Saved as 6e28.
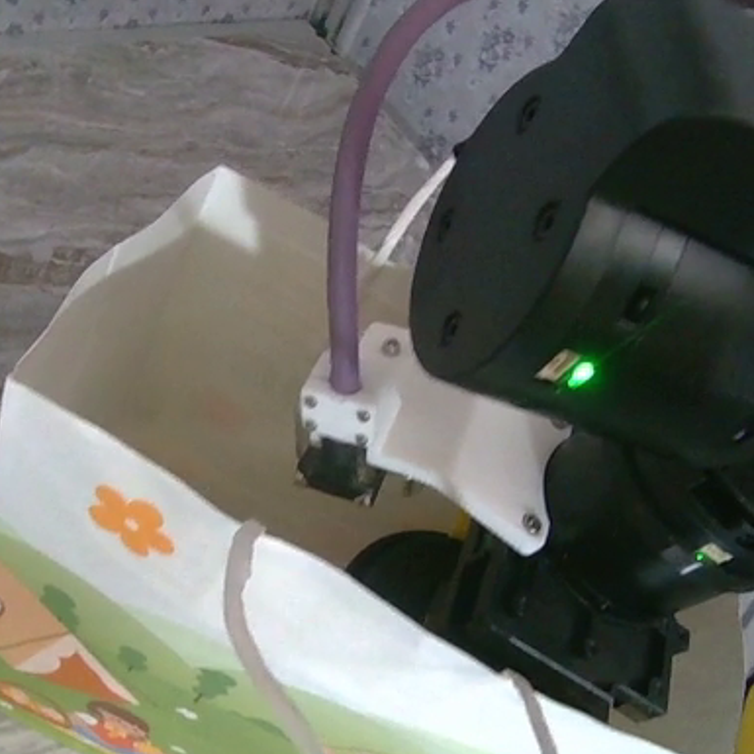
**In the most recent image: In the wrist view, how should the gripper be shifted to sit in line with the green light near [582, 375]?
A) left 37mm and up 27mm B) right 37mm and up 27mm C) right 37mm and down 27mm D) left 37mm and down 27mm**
B

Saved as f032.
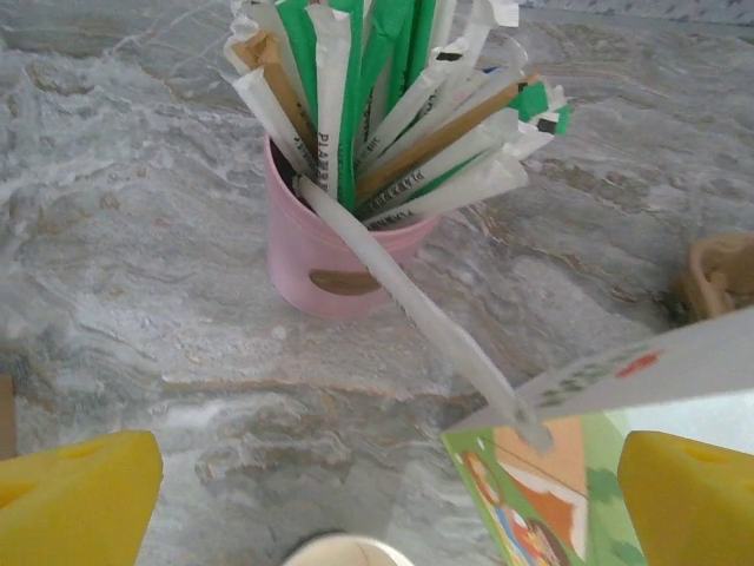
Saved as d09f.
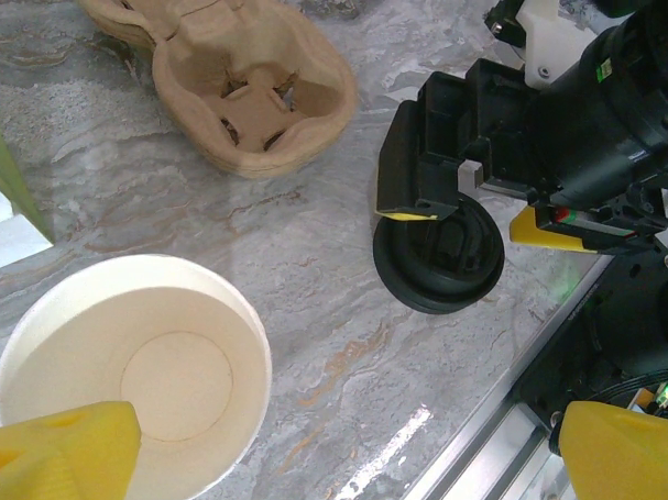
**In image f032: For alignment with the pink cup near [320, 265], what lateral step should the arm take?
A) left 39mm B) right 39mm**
A

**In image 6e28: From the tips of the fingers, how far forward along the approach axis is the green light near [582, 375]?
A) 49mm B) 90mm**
A

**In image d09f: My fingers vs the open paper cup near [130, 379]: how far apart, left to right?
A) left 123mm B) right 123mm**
A

